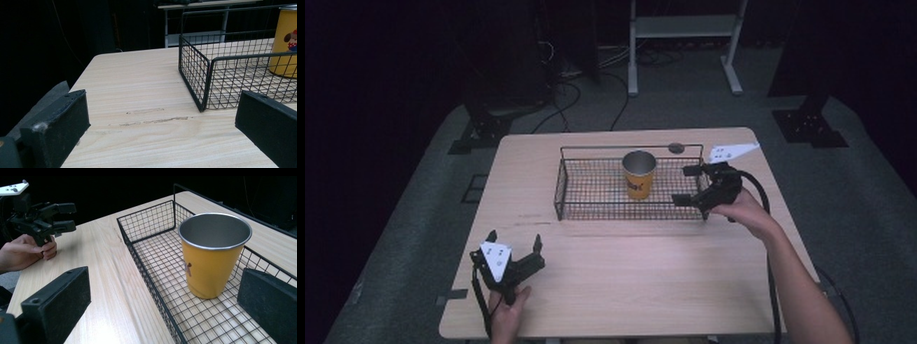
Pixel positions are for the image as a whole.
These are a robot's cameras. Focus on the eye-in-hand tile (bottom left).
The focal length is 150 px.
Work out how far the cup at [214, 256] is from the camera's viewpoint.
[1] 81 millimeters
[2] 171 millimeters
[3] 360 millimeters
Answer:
2
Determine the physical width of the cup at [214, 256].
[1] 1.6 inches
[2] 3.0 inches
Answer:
2
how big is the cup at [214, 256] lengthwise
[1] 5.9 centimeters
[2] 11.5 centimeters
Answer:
2
